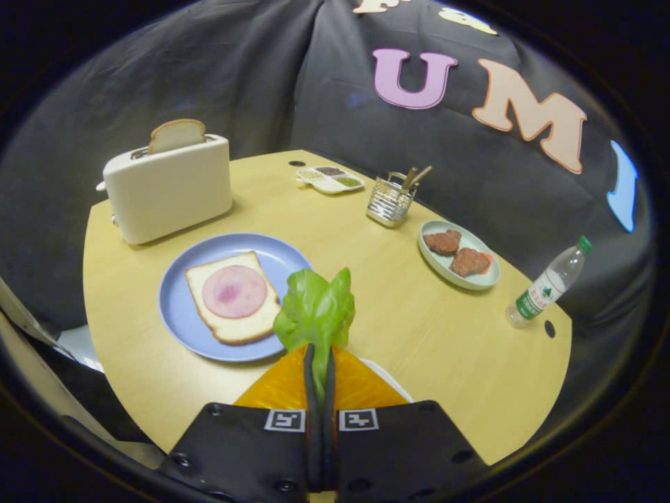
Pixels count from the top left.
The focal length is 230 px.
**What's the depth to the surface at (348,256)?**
Looks like 38.7cm.

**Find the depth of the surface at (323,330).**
About 13.7cm.

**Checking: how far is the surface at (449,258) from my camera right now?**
The depth is 43.3cm.

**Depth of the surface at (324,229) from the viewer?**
Around 43.3cm.

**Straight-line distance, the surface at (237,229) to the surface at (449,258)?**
42.2cm

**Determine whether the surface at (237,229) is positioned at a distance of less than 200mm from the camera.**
Nope.

